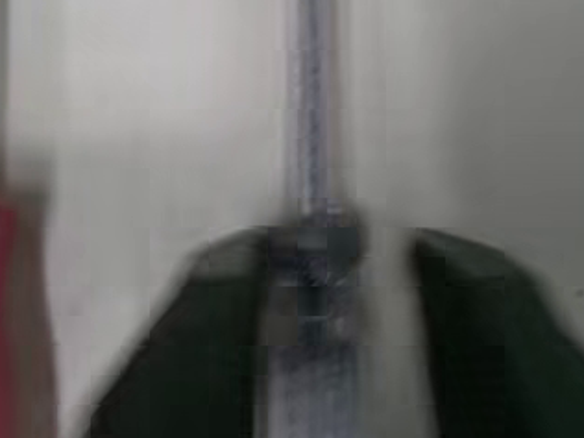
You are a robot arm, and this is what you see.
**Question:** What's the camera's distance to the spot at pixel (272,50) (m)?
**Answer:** It's 0.102 meters away.

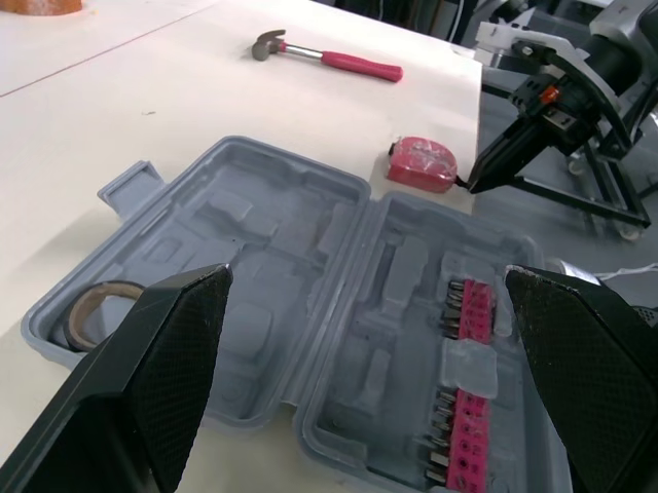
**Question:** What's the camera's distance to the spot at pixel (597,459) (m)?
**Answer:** It's 0.067 meters away.

